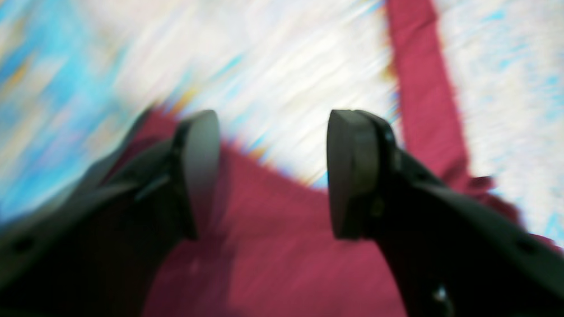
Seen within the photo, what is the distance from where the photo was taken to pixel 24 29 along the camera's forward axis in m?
0.131

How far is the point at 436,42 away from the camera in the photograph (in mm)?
324

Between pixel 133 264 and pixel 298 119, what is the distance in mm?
156

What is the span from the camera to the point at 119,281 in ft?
0.236

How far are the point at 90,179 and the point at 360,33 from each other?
0.738ft

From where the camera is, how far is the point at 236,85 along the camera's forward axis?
18.8 cm

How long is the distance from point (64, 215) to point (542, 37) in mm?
746

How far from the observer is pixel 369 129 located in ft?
0.283

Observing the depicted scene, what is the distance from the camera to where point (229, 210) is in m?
0.183

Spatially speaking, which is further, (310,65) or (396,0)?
(396,0)

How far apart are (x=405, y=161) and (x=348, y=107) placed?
0.166 m

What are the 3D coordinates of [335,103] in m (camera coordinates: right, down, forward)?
(0.042, -0.043, 0.237)

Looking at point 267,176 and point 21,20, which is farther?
point 267,176

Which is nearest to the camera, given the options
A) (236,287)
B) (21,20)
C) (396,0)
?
(21,20)

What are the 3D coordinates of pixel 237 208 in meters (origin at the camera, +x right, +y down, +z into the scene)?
(-0.027, 0.030, 0.185)

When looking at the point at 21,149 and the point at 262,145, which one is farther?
the point at 262,145

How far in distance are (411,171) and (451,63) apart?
32.3 cm

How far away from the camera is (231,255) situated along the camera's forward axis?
18.4cm

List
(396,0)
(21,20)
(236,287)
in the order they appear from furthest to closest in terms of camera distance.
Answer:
(396,0) > (236,287) > (21,20)

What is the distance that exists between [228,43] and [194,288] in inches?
5.71

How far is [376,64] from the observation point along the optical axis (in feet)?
0.875

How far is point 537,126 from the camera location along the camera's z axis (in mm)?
501

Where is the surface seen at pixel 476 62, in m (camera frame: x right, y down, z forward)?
(0.245, -0.121, 0.377)
